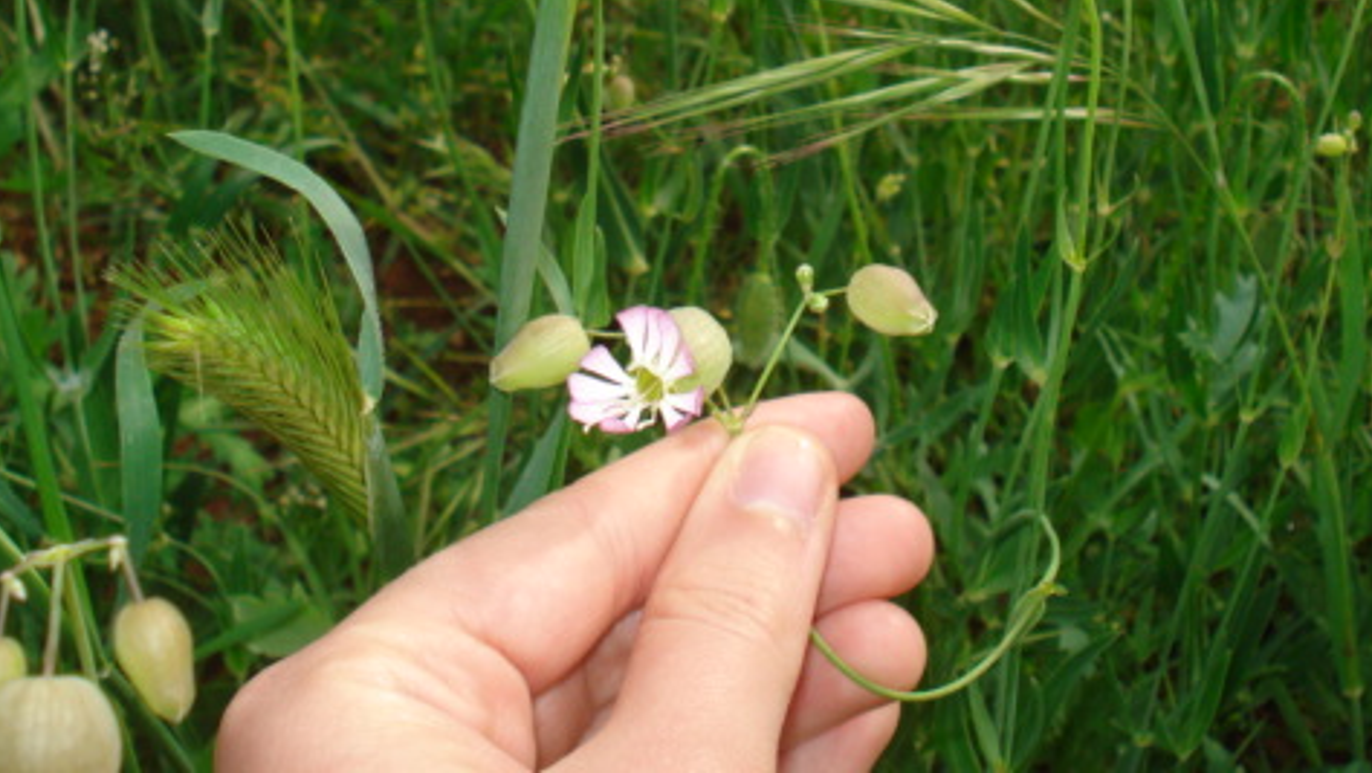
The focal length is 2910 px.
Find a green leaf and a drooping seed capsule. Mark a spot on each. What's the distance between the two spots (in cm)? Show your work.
Green leaf: pixel (137, 441), depth: about 35.4 cm
Drooping seed capsule: pixel (157, 655), depth: about 30.9 cm
Offset in the image plane: about 2.1 cm
Depth offset = 35.4 - 30.9 = 4.5 cm
Straight-line distance = sqrt(offset in the image plane^2 + depth offset^2) = sqrt(2.1^2 + 4.5^2) = 5.0 cm
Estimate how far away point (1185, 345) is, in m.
0.417
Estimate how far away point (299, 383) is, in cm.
33.4
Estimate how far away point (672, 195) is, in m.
0.444
